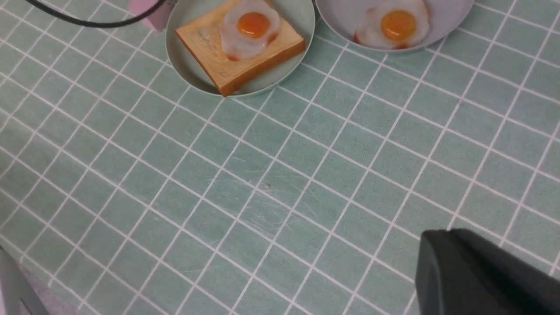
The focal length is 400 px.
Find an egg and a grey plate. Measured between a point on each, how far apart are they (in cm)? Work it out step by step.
Egg: at (393, 25), depth: about 46.5 cm
Grey plate: at (442, 22), depth: about 46.5 cm
Difference across the image: about 5.7 cm
Depth difference = 46.5 - 46.5 = 0.0 cm
Total distance = sqrt(difference across the image^2 + depth difference^2) = sqrt(5.7^2 + 0.0^2) = 5.7 cm
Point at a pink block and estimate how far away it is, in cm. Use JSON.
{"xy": [156, 21], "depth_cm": 51.7}
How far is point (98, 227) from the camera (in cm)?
45.7
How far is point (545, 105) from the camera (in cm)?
42.3
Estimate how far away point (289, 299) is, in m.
0.400
